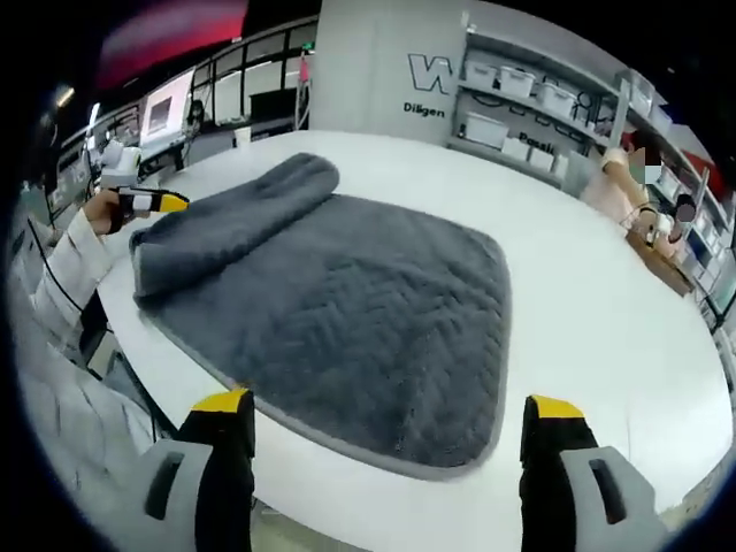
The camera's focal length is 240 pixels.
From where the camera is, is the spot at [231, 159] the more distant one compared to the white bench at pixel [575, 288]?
yep
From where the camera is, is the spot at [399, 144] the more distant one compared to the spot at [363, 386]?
yep
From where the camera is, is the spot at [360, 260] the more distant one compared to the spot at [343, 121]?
nope
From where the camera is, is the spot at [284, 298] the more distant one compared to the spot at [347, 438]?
yep
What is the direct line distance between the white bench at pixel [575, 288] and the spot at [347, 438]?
roughly 34.5 cm
